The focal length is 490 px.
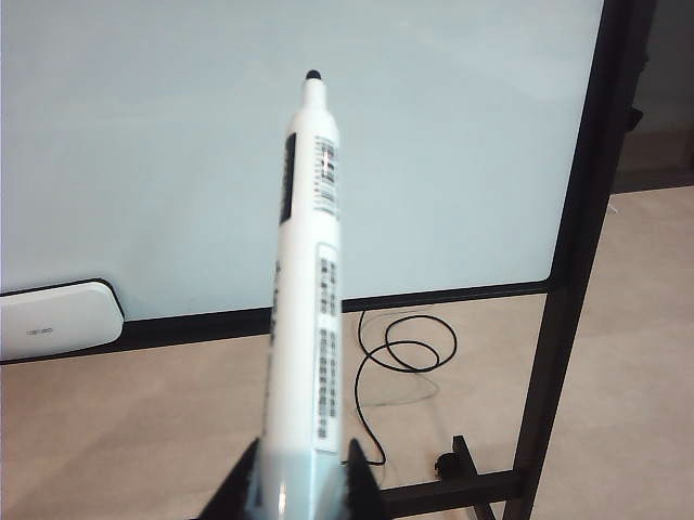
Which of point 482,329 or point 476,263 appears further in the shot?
point 482,329

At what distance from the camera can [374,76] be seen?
15.77 inches

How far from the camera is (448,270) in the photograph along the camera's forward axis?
506mm

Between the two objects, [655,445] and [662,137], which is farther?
[662,137]

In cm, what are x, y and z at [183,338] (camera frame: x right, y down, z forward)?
(-16.6, 7.8, 48.3)

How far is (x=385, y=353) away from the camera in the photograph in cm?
142.6

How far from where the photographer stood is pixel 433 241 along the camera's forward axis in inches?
19.15

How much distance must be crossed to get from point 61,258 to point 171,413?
946 millimetres

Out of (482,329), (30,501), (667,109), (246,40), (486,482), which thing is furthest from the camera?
(667,109)

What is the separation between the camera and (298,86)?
397 millimetres

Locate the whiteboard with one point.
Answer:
(163,141)

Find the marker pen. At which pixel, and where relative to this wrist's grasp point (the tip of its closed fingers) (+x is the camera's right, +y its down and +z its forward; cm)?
(307, 282), offset (-0.1, -3.2, 0.8)

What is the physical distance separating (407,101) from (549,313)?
0.999 feet

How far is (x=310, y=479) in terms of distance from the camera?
0.276ft

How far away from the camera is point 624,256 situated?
1820mm

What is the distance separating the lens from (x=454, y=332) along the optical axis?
150.0 cm

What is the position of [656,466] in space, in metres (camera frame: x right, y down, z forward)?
(0.661, 0.454, 1.076)

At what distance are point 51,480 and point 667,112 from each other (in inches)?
100.71

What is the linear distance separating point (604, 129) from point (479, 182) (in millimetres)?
114
